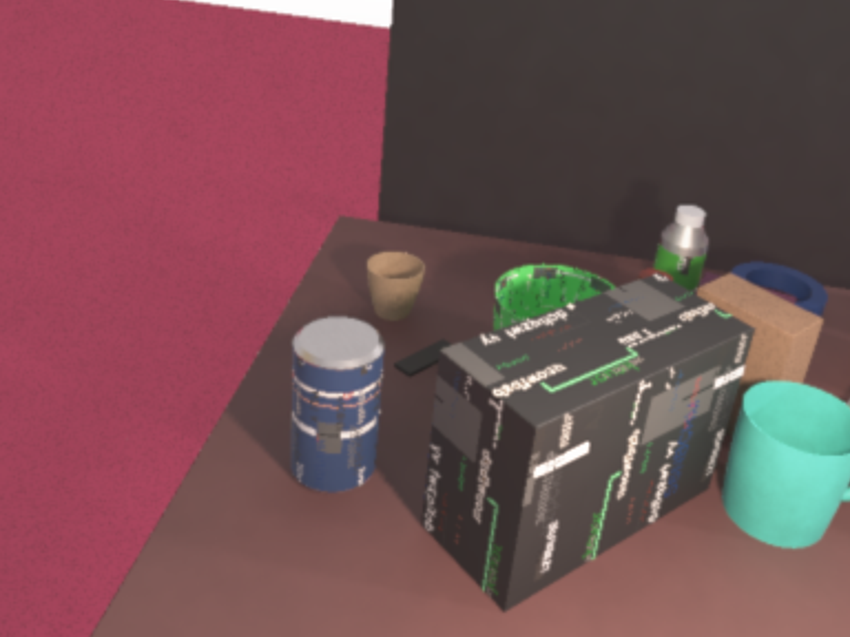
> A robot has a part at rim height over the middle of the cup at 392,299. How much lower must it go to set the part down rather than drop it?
51 millimetres
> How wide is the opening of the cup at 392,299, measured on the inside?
56 millimetres
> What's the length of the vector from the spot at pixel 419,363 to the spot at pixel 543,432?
320 millimetres
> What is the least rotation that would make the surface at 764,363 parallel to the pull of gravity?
0 degrees
